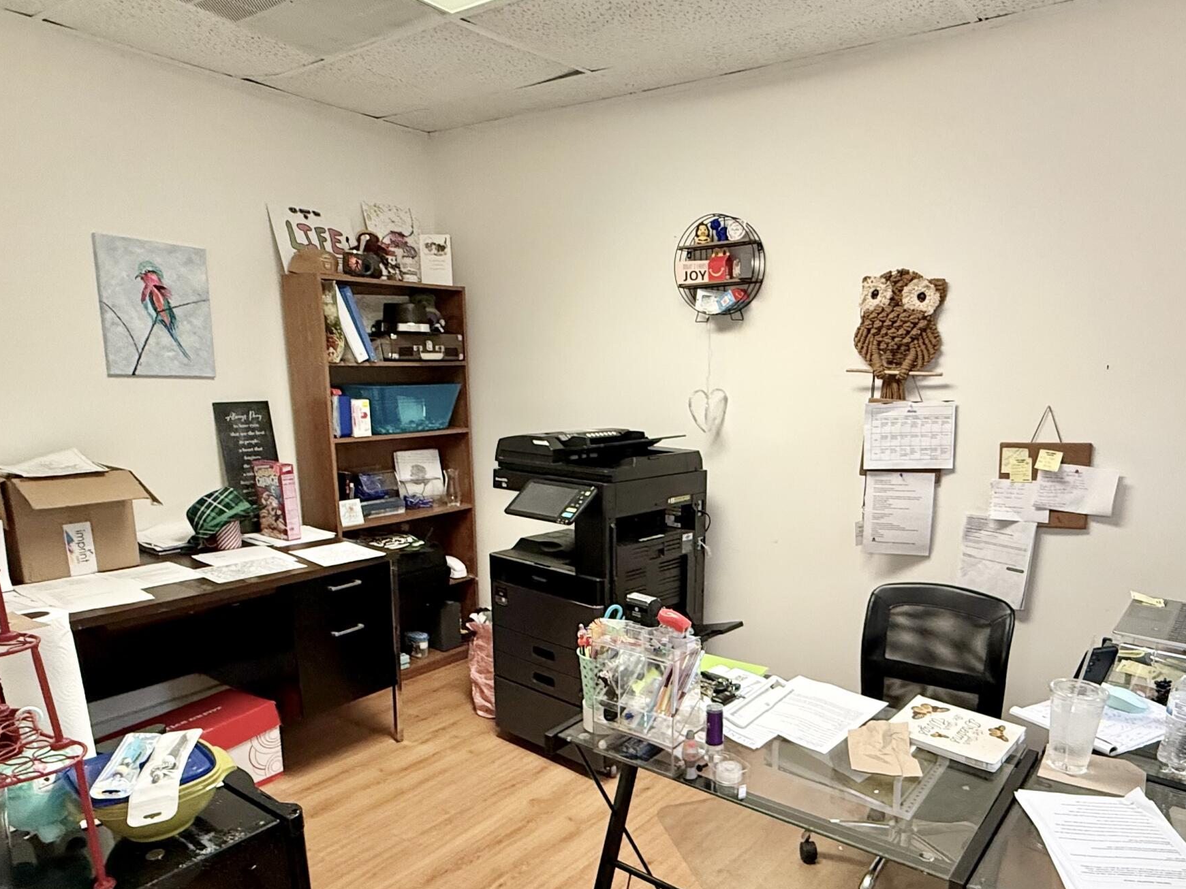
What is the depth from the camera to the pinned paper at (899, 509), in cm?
275.3
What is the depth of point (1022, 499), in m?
2.519
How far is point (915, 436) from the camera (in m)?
2.669
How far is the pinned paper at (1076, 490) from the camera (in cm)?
242.7
